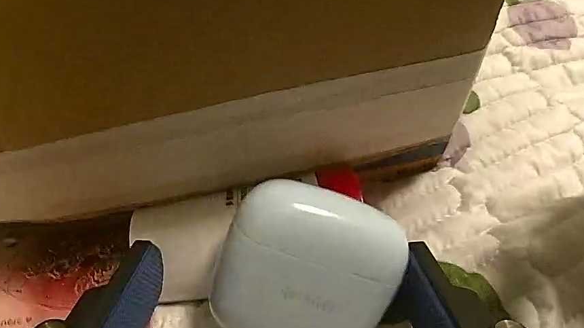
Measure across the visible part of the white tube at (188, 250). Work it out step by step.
True size ~ 3.1 cm
Edge pixels: (178, 202), (199, 300)
Size in pixels = sqrt((199 - 178)**2 + (300 - 202)**2) = 100 px
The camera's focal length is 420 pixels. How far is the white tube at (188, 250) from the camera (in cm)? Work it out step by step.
Depth = focal length * true size / size in pixels = 420 * 3.1 / 100 = 13.0 cm
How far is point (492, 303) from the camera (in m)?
0.11
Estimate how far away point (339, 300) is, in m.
0.10
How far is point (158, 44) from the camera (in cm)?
8.1
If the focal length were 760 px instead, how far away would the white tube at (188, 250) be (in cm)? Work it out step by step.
Depth = focal length * true size / size in pixels = 760 * 3.1 / 100 = 23.6 cm
